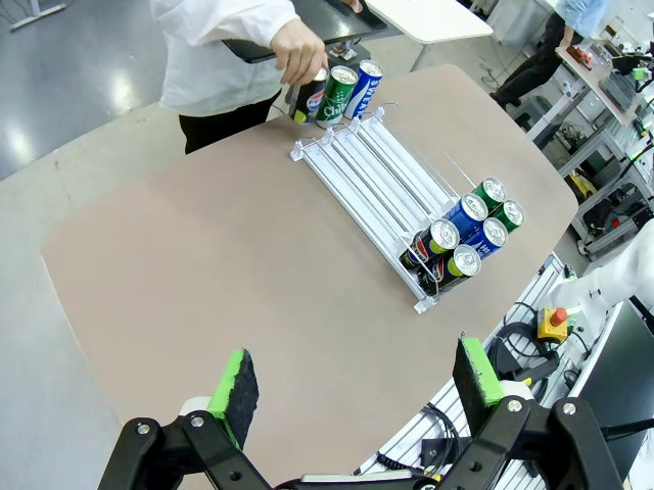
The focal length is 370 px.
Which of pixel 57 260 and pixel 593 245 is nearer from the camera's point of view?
pixel 57 260

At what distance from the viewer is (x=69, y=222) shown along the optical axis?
51.8 cm

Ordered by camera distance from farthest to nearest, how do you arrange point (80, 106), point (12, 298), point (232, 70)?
point (80, 106)
point (12, 298)
point (232, 70)

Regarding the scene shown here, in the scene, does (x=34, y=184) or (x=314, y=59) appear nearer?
(x=314, y=59)

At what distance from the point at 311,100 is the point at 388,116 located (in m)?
0.249

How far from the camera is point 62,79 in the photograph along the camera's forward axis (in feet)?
5.338

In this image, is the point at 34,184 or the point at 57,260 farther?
the point at 34,184

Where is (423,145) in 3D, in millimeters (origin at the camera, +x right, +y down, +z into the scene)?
(222, -236, 803)

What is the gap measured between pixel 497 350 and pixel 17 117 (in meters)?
2.419

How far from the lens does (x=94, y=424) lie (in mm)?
1084

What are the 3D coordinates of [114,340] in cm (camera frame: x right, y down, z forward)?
(-31.1, 13.5, 47.3)

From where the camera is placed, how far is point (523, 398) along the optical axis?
9.0cm

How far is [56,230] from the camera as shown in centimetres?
50.6

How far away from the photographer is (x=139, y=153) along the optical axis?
61.98 inches

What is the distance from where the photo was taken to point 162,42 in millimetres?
1937

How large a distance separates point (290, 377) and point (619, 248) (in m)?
2.405

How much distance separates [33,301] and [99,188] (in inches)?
23.27

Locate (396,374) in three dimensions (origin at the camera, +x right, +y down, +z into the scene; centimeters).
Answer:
(11.5, 20.3, 57.0)

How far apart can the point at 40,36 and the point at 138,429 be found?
9.846 feet

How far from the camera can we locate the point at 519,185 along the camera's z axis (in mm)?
854

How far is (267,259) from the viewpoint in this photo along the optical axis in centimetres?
59.2

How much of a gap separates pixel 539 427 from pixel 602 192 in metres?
2.492

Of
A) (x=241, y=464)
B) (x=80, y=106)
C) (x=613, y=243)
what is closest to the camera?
(x=241, y=464)
